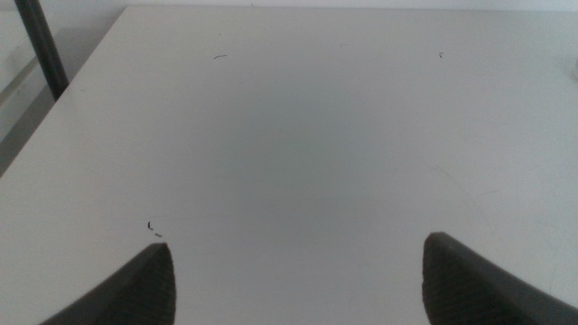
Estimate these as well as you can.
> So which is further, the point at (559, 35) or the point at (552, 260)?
The point at (559, 35) is deeper.
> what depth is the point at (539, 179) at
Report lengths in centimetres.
The depth is 31.8 centimeters.
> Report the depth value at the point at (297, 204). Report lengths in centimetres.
Depth: 29.4 centimeters.
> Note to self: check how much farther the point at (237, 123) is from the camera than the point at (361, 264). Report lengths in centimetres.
11.5 centimeters behind.
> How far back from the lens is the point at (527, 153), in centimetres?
34.2 centimeters, roughly.
